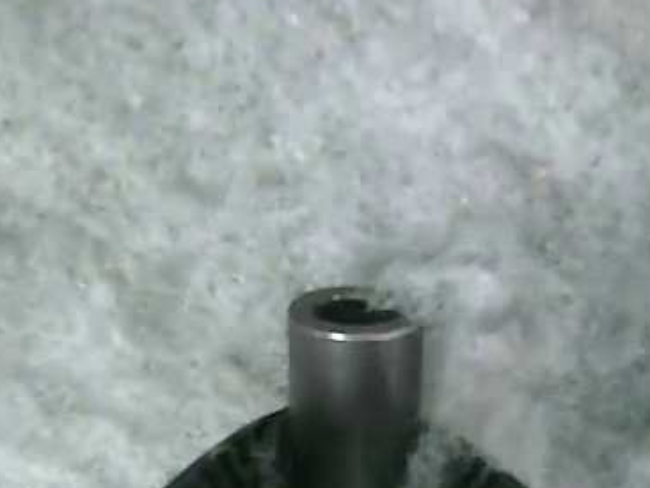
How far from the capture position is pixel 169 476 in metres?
0.127

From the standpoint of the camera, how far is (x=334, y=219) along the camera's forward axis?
123mm

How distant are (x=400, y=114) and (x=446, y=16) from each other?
0.016 meters

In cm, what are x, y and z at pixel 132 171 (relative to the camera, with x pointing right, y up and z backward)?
(-2.8, 1.0, -12.3)

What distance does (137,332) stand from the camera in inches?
4.91

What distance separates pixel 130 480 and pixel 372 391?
45 mm

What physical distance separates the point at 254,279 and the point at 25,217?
0.034m

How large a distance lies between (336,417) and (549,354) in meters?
0.039

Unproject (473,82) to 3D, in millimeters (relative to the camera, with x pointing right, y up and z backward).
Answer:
(22, 24, -121)

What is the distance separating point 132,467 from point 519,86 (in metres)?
0.084

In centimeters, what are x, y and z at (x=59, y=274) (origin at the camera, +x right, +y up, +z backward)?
(-3.9, -0.5, -12.4)

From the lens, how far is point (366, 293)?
0.122 meters

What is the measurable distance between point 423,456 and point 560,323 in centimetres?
3.2

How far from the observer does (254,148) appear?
12.2 centimetres

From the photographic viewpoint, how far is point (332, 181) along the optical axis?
12.3 centimetres

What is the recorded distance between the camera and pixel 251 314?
125mm

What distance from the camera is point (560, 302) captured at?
124mm

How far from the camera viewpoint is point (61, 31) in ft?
0.396
